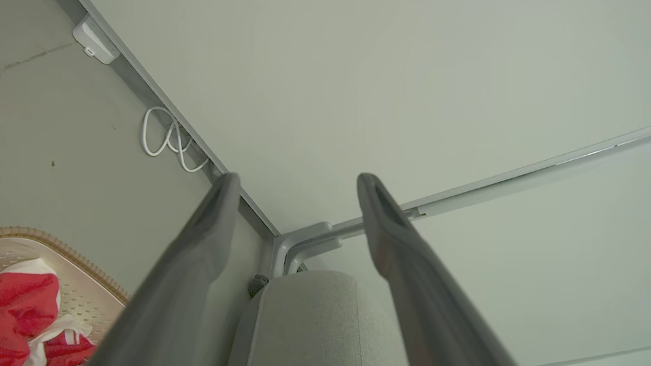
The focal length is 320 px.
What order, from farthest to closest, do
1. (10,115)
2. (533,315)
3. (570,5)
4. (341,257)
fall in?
(533,315)
(341,257)
(570,5)
(10,115)

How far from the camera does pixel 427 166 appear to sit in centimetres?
81.7

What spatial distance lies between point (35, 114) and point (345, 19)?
0.587 m

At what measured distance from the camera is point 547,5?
0.573m

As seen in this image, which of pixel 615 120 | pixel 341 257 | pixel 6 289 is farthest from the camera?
pixel 341 257

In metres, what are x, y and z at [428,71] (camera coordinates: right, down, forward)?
(0.219, -0.237, 0.659)

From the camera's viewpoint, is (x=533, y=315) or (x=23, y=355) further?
(x=533, y=315)

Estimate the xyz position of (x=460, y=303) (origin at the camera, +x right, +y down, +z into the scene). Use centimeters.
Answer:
(2.7, 2.4, 6.5)

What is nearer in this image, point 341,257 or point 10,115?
point 10,115

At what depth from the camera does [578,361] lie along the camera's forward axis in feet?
4.451

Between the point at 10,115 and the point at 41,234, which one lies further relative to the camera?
the point at 10,115

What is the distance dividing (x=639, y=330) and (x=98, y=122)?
1.934m

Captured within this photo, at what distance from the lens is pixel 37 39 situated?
531 mm

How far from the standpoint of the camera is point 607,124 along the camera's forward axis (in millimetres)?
725

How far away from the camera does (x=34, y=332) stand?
0.355 metres

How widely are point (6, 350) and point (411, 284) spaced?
465 millimetres

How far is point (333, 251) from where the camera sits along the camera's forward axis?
3.448ft

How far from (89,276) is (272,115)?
48.4 cm

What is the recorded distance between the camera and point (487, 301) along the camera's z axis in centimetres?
117.0

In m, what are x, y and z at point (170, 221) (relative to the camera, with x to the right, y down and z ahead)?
(-0.354, 0.089, 0.708)

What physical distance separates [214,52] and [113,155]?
0.988 feet

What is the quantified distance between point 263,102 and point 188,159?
0.281 metres

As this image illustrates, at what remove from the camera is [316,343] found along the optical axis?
600 millimetres
